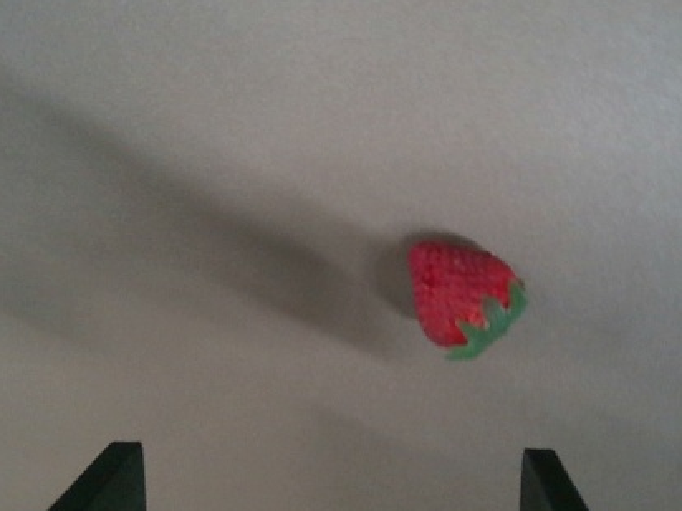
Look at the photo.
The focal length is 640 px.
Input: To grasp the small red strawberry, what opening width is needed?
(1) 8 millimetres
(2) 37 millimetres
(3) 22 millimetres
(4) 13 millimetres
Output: (2) 37 millimetres
